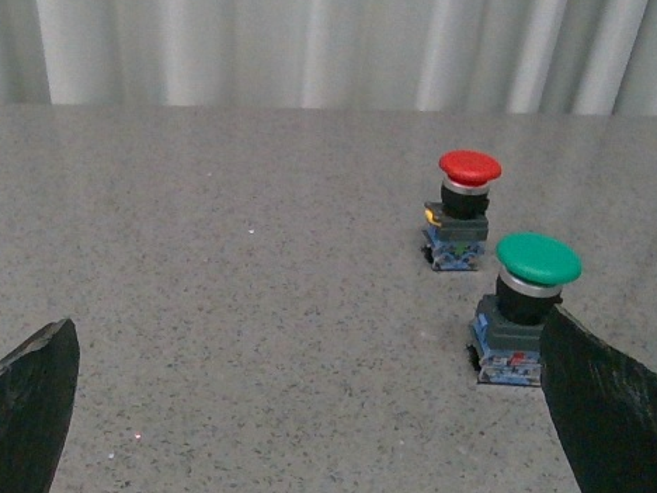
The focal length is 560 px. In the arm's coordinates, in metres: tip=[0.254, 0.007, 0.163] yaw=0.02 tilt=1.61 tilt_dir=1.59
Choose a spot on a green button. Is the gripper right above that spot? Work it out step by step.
Green button: pixel (536, 259)
Spot straight below the gripper: below the picture
Gap right in the picture ≈ 0.128 m
Gap up in the picture ≈ 0.139 m
Picture right, in the arm's axes = (cos(yaw), sin(yaw)) = (cos(0.02), sin(0.02)) = (1.000, 0.020)
Picture up, in the arm's axes = (-sin(yaw), cos(yaw)) = (-0.020, 1.000)
Move = gap right × picture right + gap up × picture up = 0.128 × (1.000, 0.020) + 0.139 × (-0.020, 1.000) = (0.125, 0.142) m
Goal = tip + move = (0.254, 0.007) + (0.125, 0.142) = (0.379, 0.149) m
Length of the move = √(0.125² + 0.142²) = 0.189 m
Lined up (within 0.02 m)? 0.189 ≥ 0.02, so no
